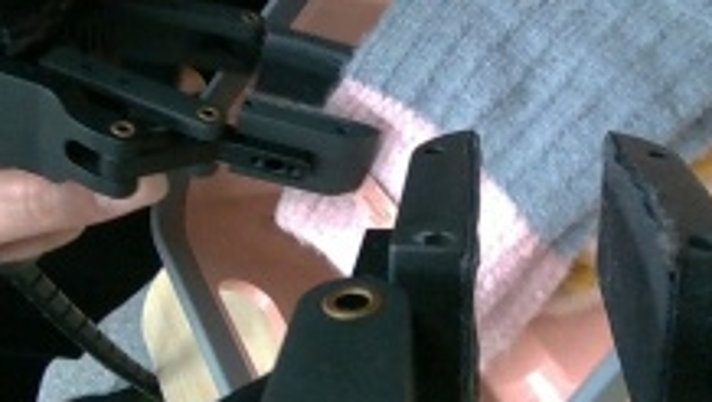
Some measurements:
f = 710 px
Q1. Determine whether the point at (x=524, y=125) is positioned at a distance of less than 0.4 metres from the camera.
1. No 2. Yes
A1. 2. Yes

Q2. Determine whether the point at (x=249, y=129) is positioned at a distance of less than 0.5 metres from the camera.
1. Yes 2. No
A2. 1. Yes

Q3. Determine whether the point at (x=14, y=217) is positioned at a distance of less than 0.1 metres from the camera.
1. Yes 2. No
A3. 2. No

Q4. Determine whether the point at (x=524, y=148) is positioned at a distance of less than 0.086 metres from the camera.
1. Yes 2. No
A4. 2. No

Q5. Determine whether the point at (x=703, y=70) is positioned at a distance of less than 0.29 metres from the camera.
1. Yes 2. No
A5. 1. Yes

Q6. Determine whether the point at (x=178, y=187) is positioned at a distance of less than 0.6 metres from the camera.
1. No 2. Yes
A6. 2. Yes

